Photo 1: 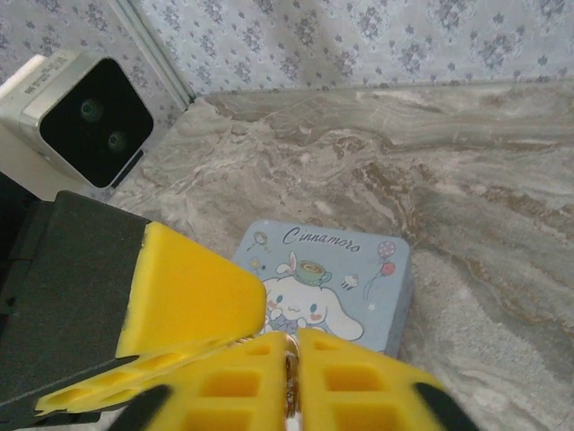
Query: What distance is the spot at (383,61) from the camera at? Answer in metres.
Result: 0.561 metres
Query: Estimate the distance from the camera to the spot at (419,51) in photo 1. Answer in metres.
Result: 0.524 metres
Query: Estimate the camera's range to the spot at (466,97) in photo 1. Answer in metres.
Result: 0.504 metres
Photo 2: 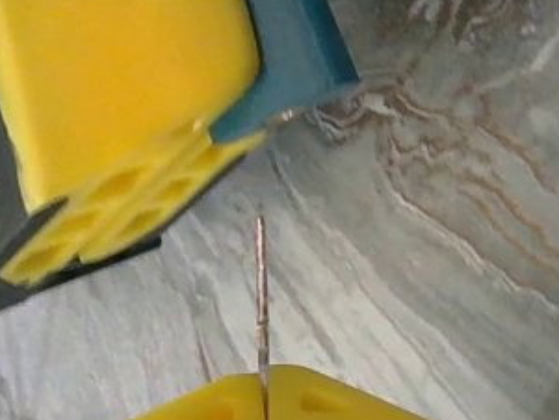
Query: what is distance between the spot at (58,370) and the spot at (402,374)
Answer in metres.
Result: 0.195 metres
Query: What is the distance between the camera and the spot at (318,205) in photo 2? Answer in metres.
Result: 0.160 metres
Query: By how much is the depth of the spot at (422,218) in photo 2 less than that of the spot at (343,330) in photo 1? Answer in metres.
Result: 0.151 metres
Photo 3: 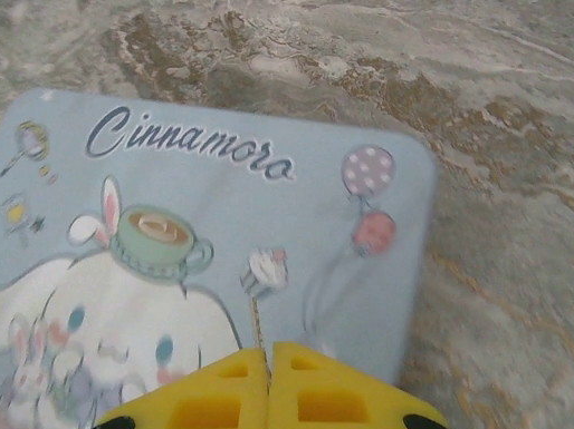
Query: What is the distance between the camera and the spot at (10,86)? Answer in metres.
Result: 0.288 metres
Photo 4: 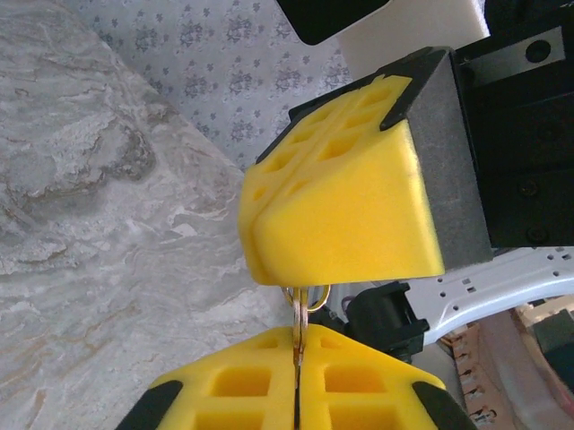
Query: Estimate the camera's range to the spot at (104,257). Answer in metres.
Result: 0.334 metres
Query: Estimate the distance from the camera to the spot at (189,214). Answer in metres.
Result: 0.460 metres
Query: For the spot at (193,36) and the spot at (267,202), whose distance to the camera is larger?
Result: the spot at (193,36)
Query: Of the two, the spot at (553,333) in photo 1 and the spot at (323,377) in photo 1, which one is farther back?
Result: the spot at (553,333) in photo 1
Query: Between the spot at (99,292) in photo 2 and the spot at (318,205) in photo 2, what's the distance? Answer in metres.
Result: 0.131 metres
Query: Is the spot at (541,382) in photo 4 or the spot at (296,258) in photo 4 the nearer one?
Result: the spot at (296,258) in photo 4
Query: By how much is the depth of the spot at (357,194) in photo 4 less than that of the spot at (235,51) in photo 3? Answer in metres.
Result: 0.195 metres
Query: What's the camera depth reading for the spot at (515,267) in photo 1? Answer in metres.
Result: 0.338 metres
